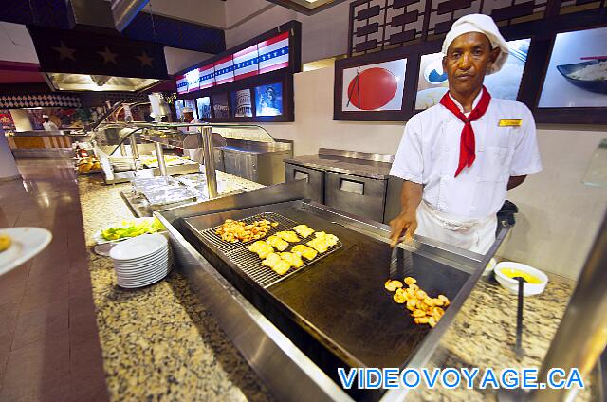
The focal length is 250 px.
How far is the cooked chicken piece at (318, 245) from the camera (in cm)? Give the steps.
Opposite edges: (305, 244), (327, 244)
Actual size ≈ 12.9 cm
Apparent size = 327 − 305 = 22 px
Distance = focal length × actual size ÷ apparent size = 250 × 12.9 ÷ 22 = 146.6 cm
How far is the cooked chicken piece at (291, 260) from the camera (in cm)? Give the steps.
Opposite edges: (283, 252), (301, 267)
Actual size ≈ 12.6 cm
Apparent size = √((301 − 283)² + (267 − 252)²) = 23 px
Distance = focal length × actual size ÷ apparent size = 250 × 12.6 ÷ 23 = 137.0 cm
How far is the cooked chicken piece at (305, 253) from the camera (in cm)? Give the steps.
Opposite edges: (294, 246), (315, 257)
Actual size ≈ 14.0 cm
Apparent size = √((315 − 294)² + (257 − 246)²) = 24 px
Distance = focal length × actual size ÷ apparent size = 250 × 14.0 ÷ 24 = 145.8 cm
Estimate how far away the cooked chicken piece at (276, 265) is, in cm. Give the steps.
Opposite edges: (266, 255), (287, 272)
Actual size ≈ 13.8 cm
Apparent size = √((287 − 266)² + (272 − 255)²) = 27 px
Distance = focal length × actual size ÷ apparent size = 250 × 13.8 ÷ 27 = 127.8 cm
